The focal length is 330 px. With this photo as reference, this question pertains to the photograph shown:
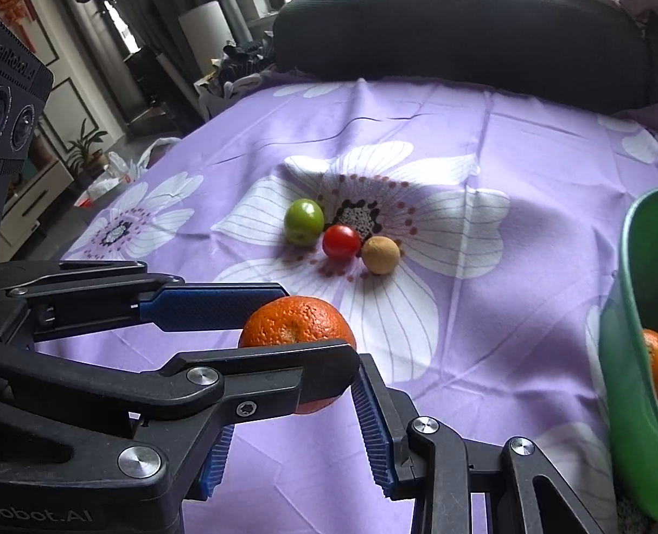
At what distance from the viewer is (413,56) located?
0.49m

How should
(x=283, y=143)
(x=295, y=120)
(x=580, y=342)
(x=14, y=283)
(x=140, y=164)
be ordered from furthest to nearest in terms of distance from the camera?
1. (x=140, y=164)
2. (x=295, y=120)
3. (x=283, y=143)
4. (x=580, y=342)
5. (x=14, y=283)

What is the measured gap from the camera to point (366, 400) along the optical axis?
0.297ft

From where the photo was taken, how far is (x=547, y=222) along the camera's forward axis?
19.4 cm

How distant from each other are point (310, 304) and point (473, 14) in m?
0.57

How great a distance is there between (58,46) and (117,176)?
1775 mm

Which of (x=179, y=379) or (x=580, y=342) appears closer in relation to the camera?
(x=179, y=379)

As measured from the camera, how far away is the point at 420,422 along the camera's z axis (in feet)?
0.26

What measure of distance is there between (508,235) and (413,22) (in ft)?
1.55

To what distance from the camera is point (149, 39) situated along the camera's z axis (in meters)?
1.11

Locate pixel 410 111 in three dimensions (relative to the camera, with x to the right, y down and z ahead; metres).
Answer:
(0.111, -0.204, 0.399)

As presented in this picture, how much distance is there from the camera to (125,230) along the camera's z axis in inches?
14.50

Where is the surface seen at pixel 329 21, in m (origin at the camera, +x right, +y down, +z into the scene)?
(0.013, -0.488, 0.536)

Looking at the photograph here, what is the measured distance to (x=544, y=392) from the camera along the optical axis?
13.0 cm

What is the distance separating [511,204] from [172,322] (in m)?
0.22

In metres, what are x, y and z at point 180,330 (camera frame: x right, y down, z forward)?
(-0.055, 0.024, 0.115)

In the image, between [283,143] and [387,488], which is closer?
[387,488]

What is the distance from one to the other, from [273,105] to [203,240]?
1.197 ft

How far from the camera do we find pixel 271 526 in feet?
0.39

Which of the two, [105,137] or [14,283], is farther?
[105,137]

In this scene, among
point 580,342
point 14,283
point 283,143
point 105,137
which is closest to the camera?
point 14,283

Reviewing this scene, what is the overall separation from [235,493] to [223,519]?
16 millimetres

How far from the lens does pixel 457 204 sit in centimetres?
22.6
